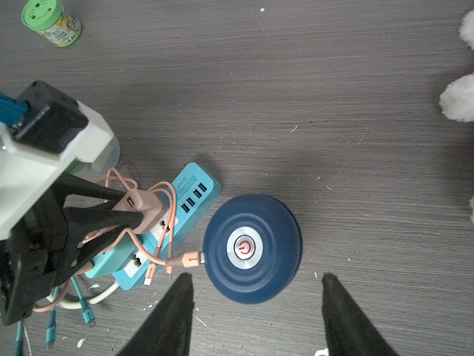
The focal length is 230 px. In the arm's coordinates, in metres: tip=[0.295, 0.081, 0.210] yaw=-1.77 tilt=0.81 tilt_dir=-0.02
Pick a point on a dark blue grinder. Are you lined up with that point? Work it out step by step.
Dark blue grinder: pixel (253, 248)
Spot straight below the gripper: (289, 263)
Offset right in the image ≈ -0.027 m
Offset up in the image ≈ 0.010 m
Image right, in the arm's axes = (cos(yaw), sin(yaw)) = (cos(-1.77), sin(-1.77)) = (-0.198, -0.980)
Image up, in the arm's axes = (-sin(yaw), cos(yaw)) = (0.980, -0.198)
Move = offset right × image right + offset up × image up = -0.027 × (-0.198, -0.980) + 0.010 × (0.980, -0.198) = (0.015, 0.024) m
Goal = tip + move = (0.295, 0.081) + (0.015, 0.024) = (0.310, 0.105) m
Length of the move = √(0.015² + 0.024²) = 0.028 m
Lined up (within 0.02 m)? 0.028 ≥ 0.02, so no
